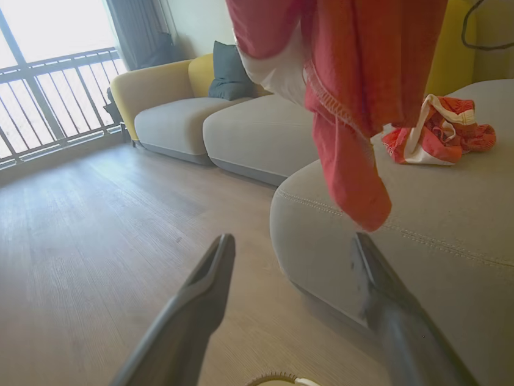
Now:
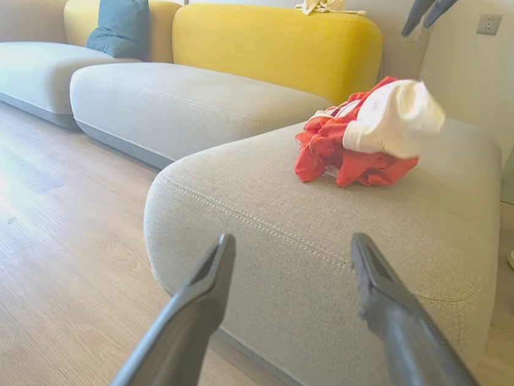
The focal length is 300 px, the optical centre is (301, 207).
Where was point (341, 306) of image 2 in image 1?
[435, 279]
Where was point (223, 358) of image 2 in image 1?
[344, 338]
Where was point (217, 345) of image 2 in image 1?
[338, 327]
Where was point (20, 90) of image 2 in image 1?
[169, 141]
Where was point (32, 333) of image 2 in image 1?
hidden
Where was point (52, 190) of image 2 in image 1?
[202, 214]
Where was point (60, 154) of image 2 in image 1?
[203, 186]
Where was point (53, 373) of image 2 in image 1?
[220, 346]
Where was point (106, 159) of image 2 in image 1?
[235, 184]
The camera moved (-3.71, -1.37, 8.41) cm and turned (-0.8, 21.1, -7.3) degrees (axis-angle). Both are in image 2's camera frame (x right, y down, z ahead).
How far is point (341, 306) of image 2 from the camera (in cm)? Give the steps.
Same point in image 1: (435, 279)
Lens distortion: small
With the camera's turn undone = (435, 279) rotated by (0.8, -21.1, 7.3) degrees = (308, 277)
Shift in x = 308 - 341 = -33 px
Pixels from centre = 308 - 301 = 7 px
Depth = (focal length * move right - pixels from centre * move ahead) / shift = (300 * (-3.71) - 7 * 8.41) / (-33) = (-1113 - 58.87) / (-33) = -1171.87 / (-33) = 35.5 cm
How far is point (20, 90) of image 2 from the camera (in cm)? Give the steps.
Same point in image 1: (169, 141)
Lens distortion: too large to triangulate
Estimated depth: about 152.1 cm
